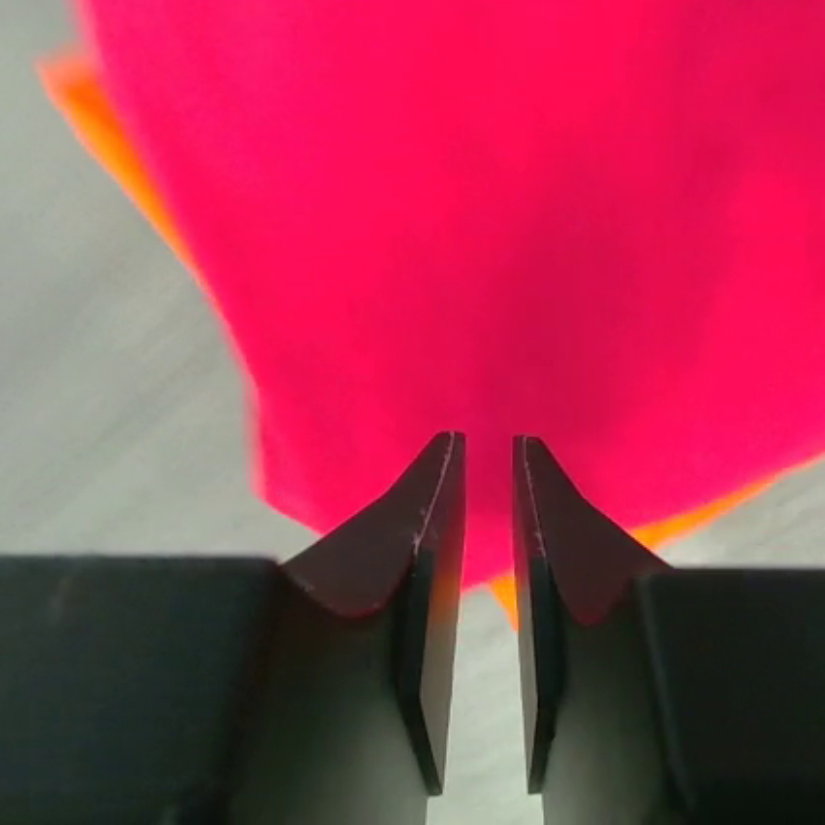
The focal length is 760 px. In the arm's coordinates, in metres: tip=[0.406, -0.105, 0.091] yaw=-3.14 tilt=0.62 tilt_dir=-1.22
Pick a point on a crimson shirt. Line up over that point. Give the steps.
Crimson shirt: pixel (612, 185)
Going straight down, the gripper lands at: (536, 367)
Error right in the image ≈ 0.017 m
Error up in the image ≈ 0.048 m
Image right, in the arm's axes = (cos(yaw), sin(yaw)) = (cos(-3.14), sin(-3.14)) = (-1.000, -0.002)
Image up, in the arm's axes = (-sin(yaw), cos(yaw)) = (0.002, -1.000)
Move = error right × image right + error up × image up = 0.017 × (-1.000, -0.002) + 0.048 × (0.002, -1.000) = (-0.017, -0.048) m
Goal = tip + move = (0.406, -0.105) + (-0.017, -0.048) = (0.389, -0.153) m
Distance to move = √((-0.017)² + (-0.048)²) = 0.051 m
Already lined up (within 0.02 m)? 0.051 ≥ 0.02, so no
